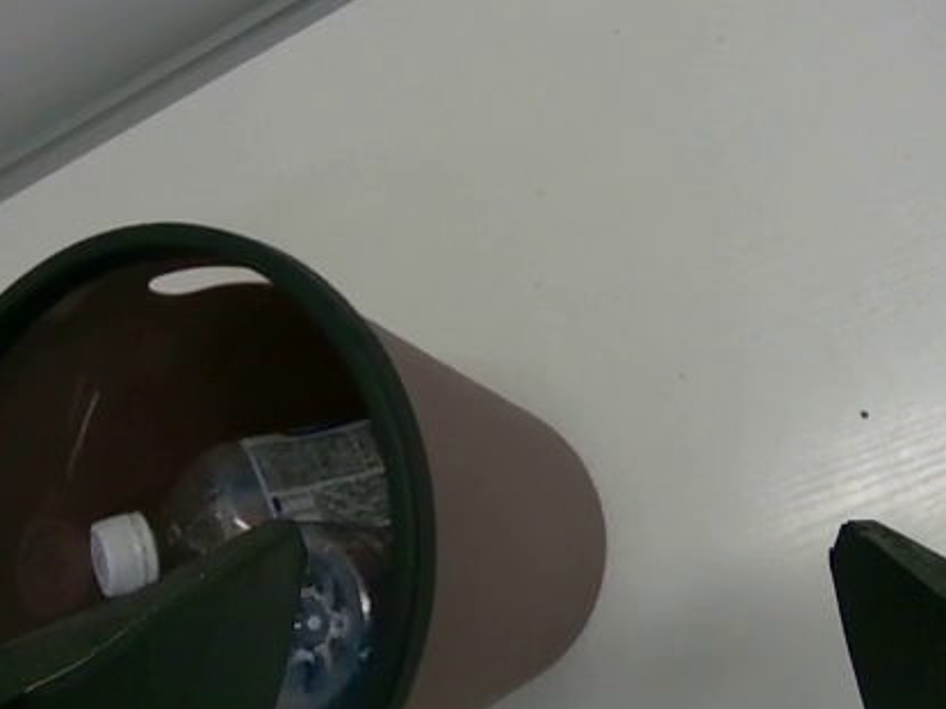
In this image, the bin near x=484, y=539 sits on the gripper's left.
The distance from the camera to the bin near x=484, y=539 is 315 mm.
